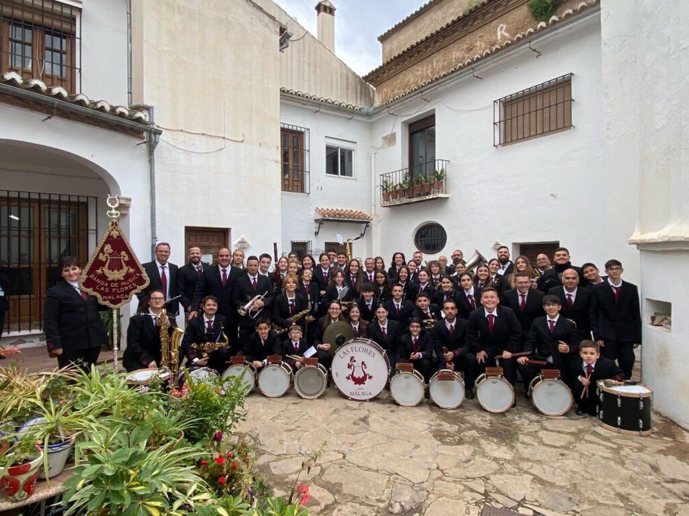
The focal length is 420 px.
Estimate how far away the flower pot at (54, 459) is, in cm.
243.2
